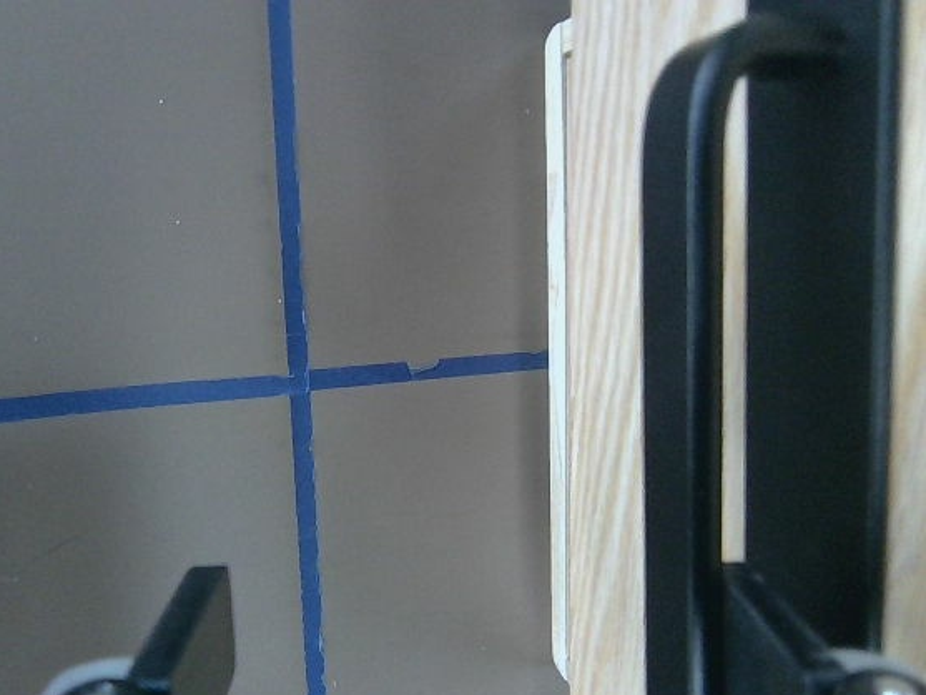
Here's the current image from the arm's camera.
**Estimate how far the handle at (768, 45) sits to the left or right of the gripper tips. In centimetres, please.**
4.6 centimetres to the right.

